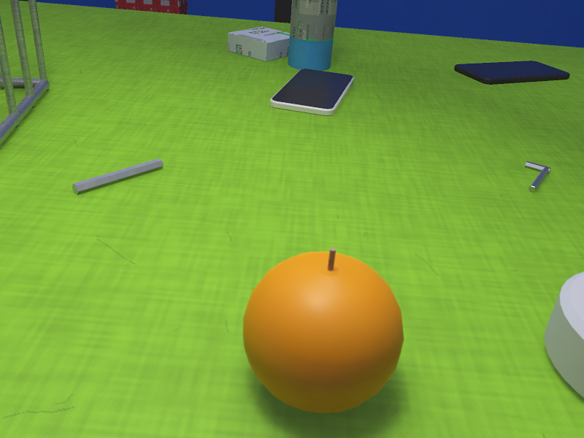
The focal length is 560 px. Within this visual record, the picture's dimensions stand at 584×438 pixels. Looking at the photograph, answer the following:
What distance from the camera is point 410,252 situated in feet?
1.239

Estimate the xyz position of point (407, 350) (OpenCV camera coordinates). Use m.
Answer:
(0.061, 0.069, 0.295)

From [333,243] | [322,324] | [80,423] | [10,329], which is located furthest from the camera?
[333,243]

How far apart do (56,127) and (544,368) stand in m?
0.452

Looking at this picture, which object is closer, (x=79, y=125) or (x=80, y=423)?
(x=80, y=423)

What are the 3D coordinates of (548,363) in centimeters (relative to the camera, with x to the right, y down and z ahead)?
(13.5, 7.6, 29.3)

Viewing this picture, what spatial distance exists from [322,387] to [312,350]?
0.054ft

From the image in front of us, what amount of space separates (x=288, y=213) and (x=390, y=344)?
19.6 cm

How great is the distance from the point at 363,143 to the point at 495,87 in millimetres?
312

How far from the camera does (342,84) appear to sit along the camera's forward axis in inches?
26.97

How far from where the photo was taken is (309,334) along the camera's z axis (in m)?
0.219

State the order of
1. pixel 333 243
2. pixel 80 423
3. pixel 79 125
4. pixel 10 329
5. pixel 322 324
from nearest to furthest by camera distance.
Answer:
pixel 322 324 < pixel 80 423 < pixel 10 329 < pixel 333 243 < pixel 79 125

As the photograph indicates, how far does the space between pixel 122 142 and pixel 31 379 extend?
11.21 inches

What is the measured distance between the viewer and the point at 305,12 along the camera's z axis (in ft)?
2.369

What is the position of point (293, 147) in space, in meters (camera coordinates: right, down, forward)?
(0.002, -0.067, 0.523)

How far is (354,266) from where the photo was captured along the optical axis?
0.243 metres

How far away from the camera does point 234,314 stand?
1.014 ft

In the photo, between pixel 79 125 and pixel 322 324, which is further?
pixel 79 125

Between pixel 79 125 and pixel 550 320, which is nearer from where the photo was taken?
pixel 550 320

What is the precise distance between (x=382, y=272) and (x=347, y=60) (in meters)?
0.537

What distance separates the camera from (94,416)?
0.800 ft

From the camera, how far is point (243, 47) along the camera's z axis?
2.617 ft

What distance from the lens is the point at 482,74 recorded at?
30.50 inches
